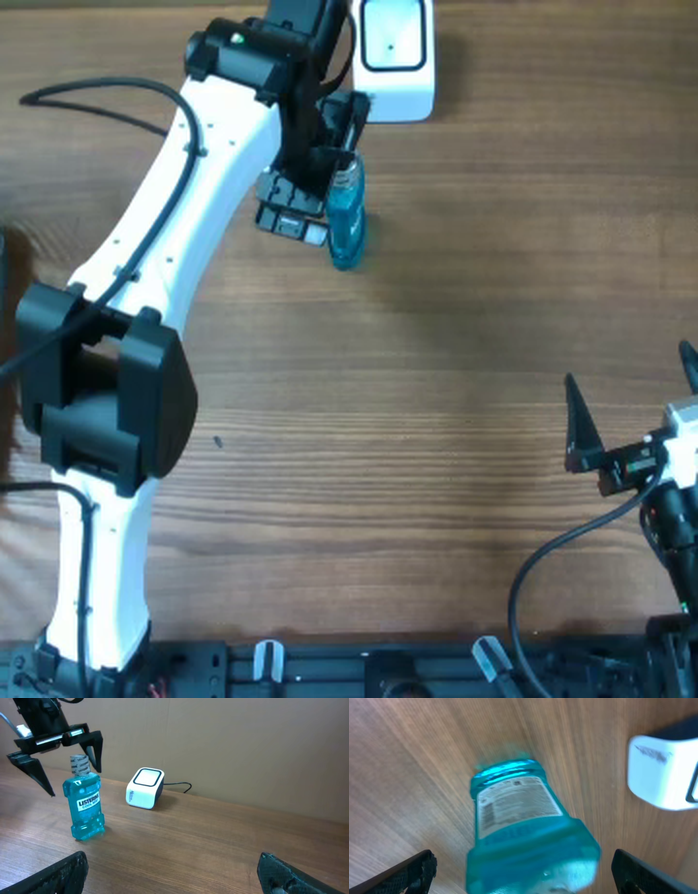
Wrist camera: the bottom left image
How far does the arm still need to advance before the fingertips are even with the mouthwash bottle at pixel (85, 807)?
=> around 23.5 centimetres
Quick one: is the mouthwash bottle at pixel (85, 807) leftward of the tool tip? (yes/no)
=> yes
